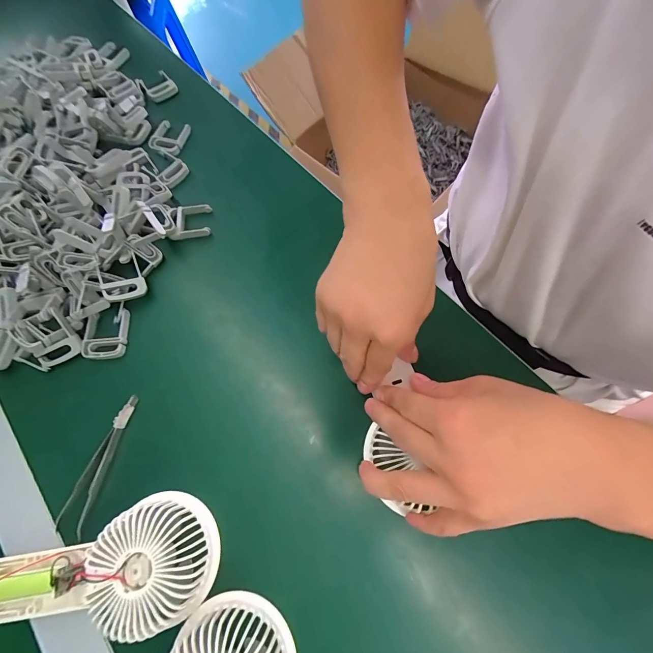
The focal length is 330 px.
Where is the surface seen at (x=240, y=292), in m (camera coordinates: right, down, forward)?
(-0.111, -0.044, 0.419)

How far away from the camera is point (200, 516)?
0.839 feet

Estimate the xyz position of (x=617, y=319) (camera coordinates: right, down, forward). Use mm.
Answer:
(205, -5, 230)

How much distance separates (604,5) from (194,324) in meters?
0.405

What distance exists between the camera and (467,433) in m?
0.179

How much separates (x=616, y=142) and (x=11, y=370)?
0.498 metres

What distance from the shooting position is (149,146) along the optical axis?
0.417m

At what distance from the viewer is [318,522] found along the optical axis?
403 mm

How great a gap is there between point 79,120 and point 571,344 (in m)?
0.587

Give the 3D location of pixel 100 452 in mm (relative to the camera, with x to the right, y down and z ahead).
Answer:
(-193, 107, 278)

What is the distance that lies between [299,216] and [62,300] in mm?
270

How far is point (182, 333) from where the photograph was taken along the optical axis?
388 millimetres

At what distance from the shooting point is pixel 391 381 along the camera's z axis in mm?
268

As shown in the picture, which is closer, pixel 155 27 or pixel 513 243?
pixel 513 243

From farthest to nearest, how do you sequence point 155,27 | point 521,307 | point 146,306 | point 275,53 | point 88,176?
point 155,27 → point 275,53 → point 88,176 → point 146,306 → point 521,307

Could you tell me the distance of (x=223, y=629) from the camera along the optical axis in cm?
22.2

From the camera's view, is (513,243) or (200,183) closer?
(513,243)

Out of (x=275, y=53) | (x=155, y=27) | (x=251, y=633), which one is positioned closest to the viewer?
(x=251, y=633)

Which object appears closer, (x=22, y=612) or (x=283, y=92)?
(x=22, y=612)

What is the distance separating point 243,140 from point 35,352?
13.18 inches

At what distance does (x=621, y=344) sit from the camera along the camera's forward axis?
24.3 centimetres

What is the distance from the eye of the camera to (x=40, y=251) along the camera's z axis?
1.058 ft
